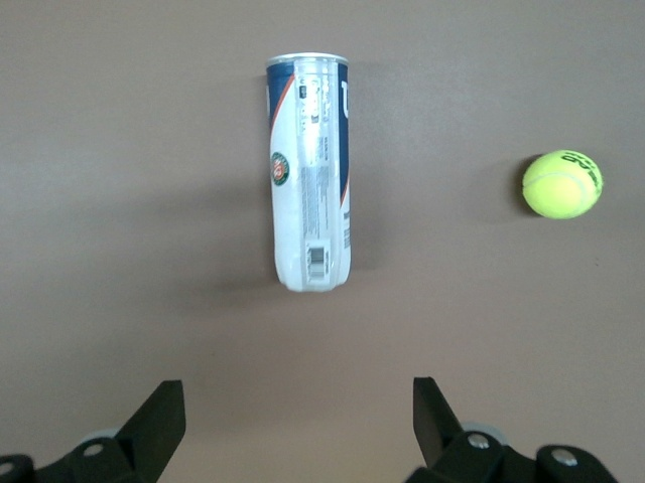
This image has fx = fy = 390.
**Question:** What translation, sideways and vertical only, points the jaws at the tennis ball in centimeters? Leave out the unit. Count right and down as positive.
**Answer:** (23.3, -9.2)

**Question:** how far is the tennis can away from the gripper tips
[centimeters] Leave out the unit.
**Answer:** 21.7

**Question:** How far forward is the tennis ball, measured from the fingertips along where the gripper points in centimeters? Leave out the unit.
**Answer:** 20.5

